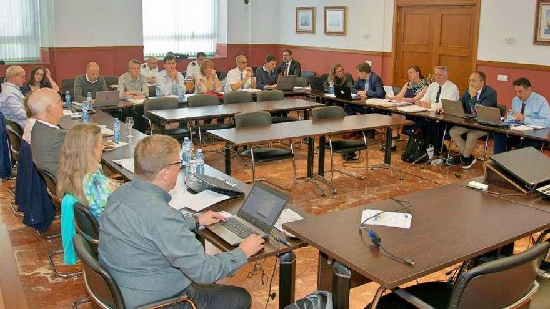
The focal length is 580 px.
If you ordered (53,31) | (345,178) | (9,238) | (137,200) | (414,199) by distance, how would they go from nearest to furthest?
(137,200) → (414,199) → (9,238) → (345,178) → (53,31)

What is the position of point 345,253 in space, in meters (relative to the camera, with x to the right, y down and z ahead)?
(0.35, 0.49, 2.90)

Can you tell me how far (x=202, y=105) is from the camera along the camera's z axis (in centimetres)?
805

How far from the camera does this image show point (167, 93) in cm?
894

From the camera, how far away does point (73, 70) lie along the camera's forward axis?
1095cm

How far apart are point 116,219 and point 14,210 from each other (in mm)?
3753

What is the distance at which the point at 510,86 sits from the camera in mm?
8750

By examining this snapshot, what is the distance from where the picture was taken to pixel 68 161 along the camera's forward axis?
11.9 feet

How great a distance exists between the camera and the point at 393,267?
2.74 m

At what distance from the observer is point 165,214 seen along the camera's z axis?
2604 mm

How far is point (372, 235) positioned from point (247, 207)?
0.78 m

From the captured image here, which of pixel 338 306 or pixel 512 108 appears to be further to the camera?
pixel 512 108

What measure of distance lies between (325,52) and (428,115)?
5.21 m

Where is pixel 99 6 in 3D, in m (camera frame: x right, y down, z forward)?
(-3.32, -2.80, 10.94)

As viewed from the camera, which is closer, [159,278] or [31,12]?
[159,278]

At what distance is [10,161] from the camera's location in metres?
6.41

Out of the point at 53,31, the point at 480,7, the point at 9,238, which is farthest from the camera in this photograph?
the point at 53,31

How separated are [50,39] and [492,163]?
29.6 ft

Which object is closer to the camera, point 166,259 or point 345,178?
point 166,259

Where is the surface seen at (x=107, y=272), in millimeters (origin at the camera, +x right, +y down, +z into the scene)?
(-742, 524, 2570)

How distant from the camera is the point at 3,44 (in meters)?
10.7

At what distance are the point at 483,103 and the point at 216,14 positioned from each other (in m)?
7.56

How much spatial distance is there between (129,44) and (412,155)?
6359 mm
